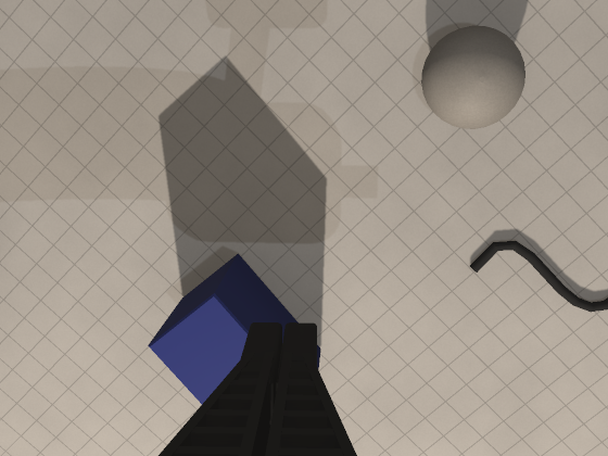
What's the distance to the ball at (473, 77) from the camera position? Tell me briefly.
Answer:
About 0.241 m from the camera.
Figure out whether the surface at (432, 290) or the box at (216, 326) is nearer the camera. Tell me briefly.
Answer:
The box at (216, 326) is closest.
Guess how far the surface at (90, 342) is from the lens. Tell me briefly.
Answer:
It's 0.323 m away.
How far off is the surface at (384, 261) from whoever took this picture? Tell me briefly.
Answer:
Close to 0.302 m.
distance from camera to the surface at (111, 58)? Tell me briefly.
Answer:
Its depth is about 0.288 m.
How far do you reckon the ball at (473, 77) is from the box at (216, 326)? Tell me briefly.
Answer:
About 0.135 m.
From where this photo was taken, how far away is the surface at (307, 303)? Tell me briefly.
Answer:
Estimated at 0.310 m.
